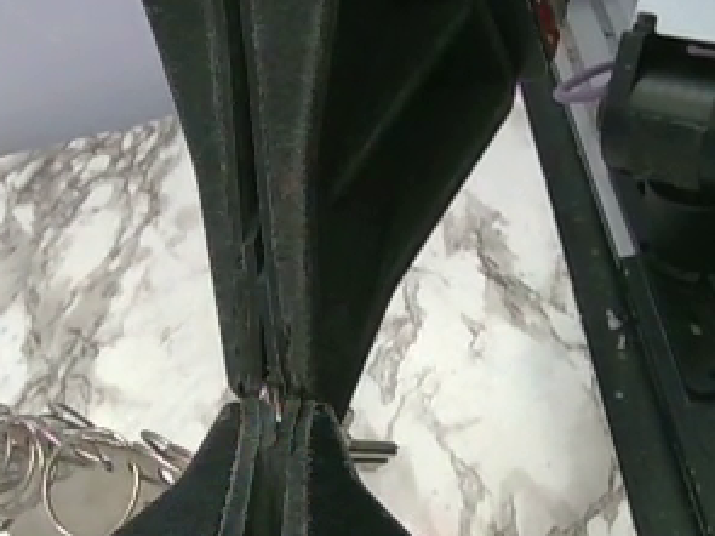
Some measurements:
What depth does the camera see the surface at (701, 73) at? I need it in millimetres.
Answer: 439 mm.
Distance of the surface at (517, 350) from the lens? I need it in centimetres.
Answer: 54 cm.
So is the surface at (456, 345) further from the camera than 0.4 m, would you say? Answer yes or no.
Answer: Yes.
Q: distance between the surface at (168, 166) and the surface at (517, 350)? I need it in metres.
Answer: 0.34 m.
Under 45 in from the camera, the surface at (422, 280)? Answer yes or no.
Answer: Yes.
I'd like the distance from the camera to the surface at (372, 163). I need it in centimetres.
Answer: 17 cm.
